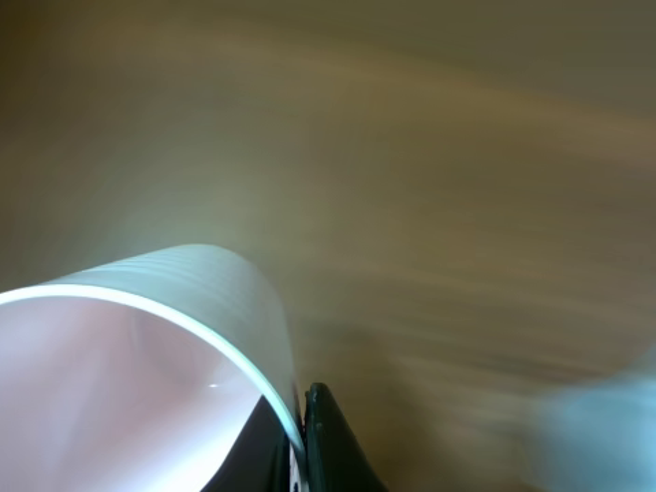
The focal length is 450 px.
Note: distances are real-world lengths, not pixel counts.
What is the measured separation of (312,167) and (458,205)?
0.399 ft

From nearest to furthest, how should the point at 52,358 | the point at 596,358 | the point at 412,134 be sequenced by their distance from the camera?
the point at 52,358, the point at 596,358, the point at 412,134

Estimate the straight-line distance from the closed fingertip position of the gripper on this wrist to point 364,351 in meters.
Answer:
0.234

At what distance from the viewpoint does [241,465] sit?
6.0cm

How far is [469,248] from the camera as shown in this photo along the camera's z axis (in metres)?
0.350

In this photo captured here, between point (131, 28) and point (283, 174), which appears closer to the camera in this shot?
point (283, 174)

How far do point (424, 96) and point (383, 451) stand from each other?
0.287 metres

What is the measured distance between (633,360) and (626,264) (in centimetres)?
7.2

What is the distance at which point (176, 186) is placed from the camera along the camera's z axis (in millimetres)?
356

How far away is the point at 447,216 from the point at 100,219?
0.277m

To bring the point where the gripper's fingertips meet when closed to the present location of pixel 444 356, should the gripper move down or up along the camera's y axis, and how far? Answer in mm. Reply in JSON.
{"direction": "down", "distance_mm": 45}

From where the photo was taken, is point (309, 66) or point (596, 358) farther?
point (309, 66)

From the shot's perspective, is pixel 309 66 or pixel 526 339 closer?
pixel 526 339

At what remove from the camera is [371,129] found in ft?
1.243

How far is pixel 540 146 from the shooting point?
38.0cm

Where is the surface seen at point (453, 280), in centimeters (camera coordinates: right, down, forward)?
(9.4, 2.6, 34.2)

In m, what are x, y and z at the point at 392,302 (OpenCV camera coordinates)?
(0.048, 0.042, 0.335)

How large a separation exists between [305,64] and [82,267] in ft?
0.835

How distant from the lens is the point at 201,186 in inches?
14.07

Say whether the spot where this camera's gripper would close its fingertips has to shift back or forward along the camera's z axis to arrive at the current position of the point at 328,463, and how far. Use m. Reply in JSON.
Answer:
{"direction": "back", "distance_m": 0.034}

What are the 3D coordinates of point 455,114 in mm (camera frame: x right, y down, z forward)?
(109, -113, 386)

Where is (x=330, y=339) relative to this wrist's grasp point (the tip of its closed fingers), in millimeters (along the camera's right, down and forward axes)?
(8, 34, 230)

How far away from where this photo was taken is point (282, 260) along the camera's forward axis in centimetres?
34.1

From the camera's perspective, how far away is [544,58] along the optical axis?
407 mm

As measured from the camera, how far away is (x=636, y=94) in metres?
0.399

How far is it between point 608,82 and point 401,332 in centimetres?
29.3

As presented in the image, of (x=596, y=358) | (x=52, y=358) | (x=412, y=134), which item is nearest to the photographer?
(x=52, y=358)
